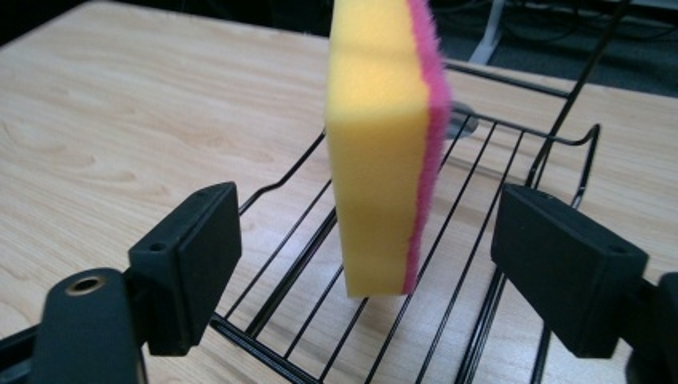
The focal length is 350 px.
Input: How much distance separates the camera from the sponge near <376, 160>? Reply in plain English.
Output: Measured from the camera, the sponge near <376, 160> is 8.9cm away.
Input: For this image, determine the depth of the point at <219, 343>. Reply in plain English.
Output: Seen from the camera, the point at <219, 343> lies at a depth of 19.0cm.
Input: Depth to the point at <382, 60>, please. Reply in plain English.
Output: The camera's distance to the point at <382, 60> comes out to 9.0cm.
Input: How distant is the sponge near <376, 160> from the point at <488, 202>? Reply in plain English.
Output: The segment joining the point at <488, 202> and the sponge near <376, 160> has a length of 16.9cm.
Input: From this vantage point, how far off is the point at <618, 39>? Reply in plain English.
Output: As far as I can tell, the point at <618, 39> is 139.0cm from the camera.
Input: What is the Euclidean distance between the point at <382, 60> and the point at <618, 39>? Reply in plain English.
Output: The vector from the point at <382, 60> to the point at <618, 39> has a length of 180.8cm.
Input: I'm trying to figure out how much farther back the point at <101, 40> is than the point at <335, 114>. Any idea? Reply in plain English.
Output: The point at <101, 40> sits deeper in the scene than the point at <335, 114>, by 35.0cm.
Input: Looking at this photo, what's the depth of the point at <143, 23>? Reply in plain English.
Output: The range from the camera to the point at <143, 23> is 45.3cm.
